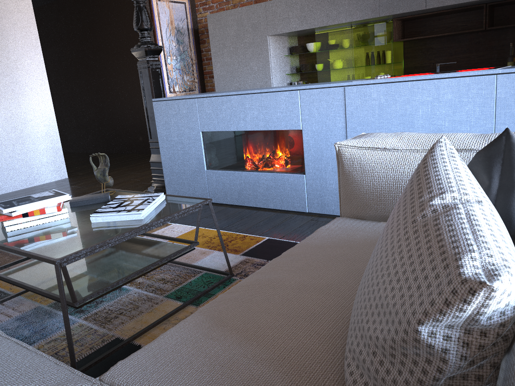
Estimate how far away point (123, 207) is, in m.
1.929
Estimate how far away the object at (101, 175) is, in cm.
229.1
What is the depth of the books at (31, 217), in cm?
193.8
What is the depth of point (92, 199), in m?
2.164
